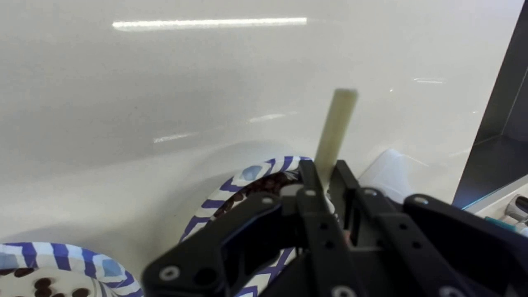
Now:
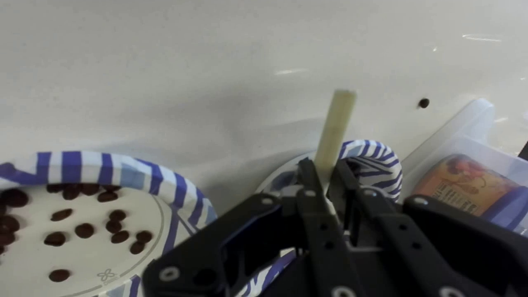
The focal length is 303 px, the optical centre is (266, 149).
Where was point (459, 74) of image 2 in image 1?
[361, 133]
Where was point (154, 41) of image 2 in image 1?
[59, 148]
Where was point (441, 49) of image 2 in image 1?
hidden
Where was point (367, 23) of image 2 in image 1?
[254, 109]
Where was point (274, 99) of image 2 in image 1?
[180, 176]
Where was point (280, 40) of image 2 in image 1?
[174, 132]
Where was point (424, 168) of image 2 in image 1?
hidden
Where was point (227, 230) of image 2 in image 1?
on the gripper
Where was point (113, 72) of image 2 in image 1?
[26, 175]
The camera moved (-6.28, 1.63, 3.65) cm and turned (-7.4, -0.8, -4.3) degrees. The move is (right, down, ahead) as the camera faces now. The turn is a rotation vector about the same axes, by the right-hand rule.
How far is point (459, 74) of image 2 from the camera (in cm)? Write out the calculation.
Match in image 1: (361, 133)
Lens distortion: small
Without the rotation = (361, 133) rotated by (7.4, 0.8, 4.3) degrees = (369, 101)
Parallax in x = 369 - 459 = -90 px
Pixels from centre = 369 - 266 = 103 px
Depth = (focal length * move right - pixels from centre * move ahead) / parallax = (303 * (-6.28) - 103 * 3.65) / (-90) = (-1902.84 - 375.95) / (-90) = -2278.79 / (-90) = 25.3 cm
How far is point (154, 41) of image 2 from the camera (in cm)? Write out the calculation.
Match in image 1: (59, 148)
Lens distortion: small
Without the rotation = (59, 148) rotated by (7.4, 0.8, 4.3) degrees = (65, 93)
Parallax in x = 65 - 154 = -89 px
Pixels from centre = 65 - 266 = -201 px
Depth = (focal length * move right - pixels from centre * move ahead) / parallax = (303 * (-6.28) - (-201) * 3.65) / (-89) = (-1902.84 - (-733.65)) / (-89) = -1169.19 / (-89) = 13.1 cm
